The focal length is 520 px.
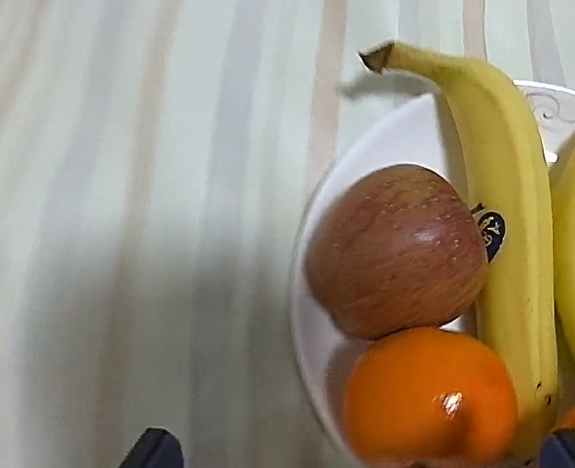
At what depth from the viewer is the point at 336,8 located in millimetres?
258

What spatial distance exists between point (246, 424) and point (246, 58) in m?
0.174

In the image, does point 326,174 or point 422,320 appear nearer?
point 422,320

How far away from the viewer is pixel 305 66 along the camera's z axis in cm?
25.2

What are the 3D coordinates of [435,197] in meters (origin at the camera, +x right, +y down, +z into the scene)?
(0.056, -0.014, 0.191)

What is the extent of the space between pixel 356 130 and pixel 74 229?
5.54 inches

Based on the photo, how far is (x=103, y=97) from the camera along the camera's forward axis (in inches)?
9.95

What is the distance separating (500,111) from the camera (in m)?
0.212

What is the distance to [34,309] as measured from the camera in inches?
8.78

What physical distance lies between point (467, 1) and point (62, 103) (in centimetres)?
22.6

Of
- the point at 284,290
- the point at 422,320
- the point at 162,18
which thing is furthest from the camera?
the point at 162,18

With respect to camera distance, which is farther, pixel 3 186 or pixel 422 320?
pixel 3 186

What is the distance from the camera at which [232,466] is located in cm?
20.4

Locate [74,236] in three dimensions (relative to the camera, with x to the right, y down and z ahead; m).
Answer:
(-0.100, -0.001, 0.231)

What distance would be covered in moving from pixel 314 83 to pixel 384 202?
8.7 cm

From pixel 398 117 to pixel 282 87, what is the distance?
0.058m

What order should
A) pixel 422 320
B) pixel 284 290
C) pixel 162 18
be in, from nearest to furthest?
pixel 422 320, pixel 284 290, pixel 162 18

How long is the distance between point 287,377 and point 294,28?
0.173 m

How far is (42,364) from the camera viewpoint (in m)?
0.216

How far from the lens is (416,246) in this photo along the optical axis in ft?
0.617

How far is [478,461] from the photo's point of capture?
16.3 cm

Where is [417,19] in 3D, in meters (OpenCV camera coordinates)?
(0.066, -0.116, 0.257)

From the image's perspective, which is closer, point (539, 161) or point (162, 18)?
point (539, 161)
